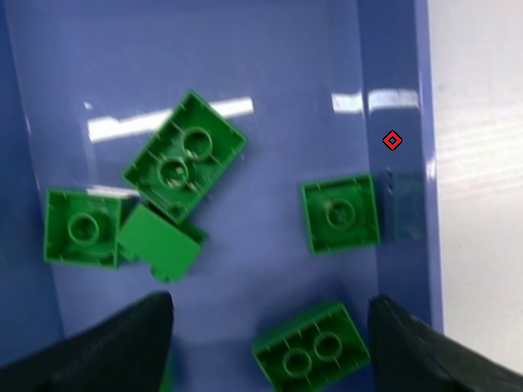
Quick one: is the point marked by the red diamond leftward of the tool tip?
No

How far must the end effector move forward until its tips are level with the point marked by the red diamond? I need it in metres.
0.066 m

